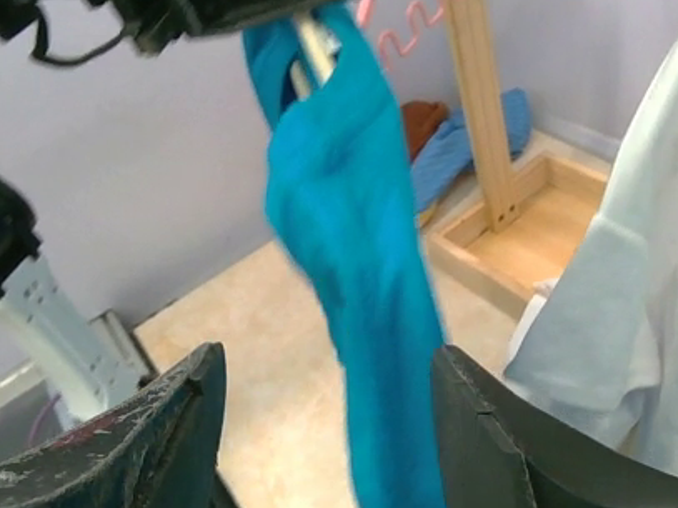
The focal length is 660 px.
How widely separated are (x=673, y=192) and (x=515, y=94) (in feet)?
2.293

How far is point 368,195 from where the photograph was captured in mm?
193

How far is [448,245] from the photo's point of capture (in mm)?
860

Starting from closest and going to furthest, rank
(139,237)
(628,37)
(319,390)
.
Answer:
1. (319,390)
2. (628,37)
3. (139,237)

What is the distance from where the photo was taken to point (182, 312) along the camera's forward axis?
38.34 inches

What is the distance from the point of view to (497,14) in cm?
105.3

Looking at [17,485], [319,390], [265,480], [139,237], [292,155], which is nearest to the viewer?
[17,485]

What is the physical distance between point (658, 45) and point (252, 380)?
2.264ft

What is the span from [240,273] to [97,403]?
40.1 centimetres

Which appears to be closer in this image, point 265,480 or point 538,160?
point 265,480

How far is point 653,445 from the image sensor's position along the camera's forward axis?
443 millimetres

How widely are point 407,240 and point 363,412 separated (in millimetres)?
50

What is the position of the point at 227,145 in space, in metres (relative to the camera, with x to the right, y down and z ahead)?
(-0.165, -0.161, 0.973)

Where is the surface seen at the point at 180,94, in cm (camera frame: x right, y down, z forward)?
(-21.6, -21.8, 89.5)

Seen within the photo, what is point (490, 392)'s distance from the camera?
0.105 m

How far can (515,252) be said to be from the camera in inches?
34.84

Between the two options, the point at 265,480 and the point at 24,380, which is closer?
the point at 265,480

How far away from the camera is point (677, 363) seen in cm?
39.9

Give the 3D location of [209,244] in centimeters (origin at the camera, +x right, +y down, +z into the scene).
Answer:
(-20.5, -1.6, 103.6)

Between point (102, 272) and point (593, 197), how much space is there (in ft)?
2.342

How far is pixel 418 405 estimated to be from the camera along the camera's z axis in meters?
0.185

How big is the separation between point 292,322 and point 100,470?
0.830 meters
